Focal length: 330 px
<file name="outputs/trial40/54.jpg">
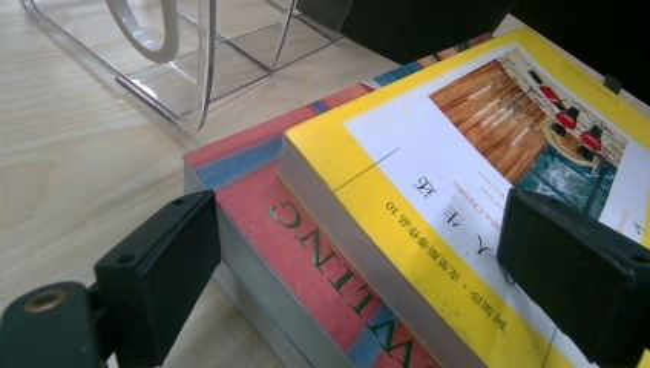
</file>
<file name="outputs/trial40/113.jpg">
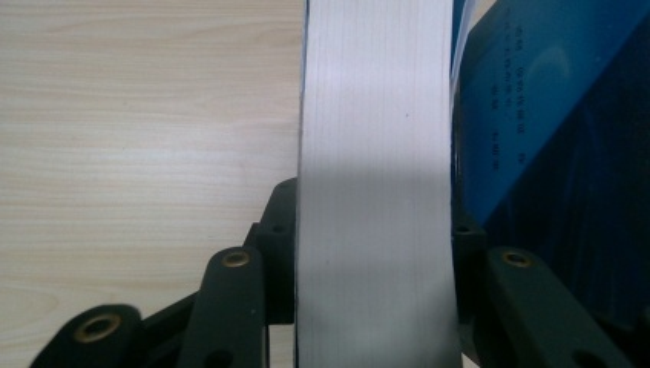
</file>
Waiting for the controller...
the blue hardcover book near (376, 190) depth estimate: 7.4 cm.
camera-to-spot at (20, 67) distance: 28.8 cm.
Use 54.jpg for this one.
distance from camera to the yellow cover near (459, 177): 11.5 cm.
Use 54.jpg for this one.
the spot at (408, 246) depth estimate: 9.2 cm.
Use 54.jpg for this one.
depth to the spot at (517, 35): 20.3 cm.
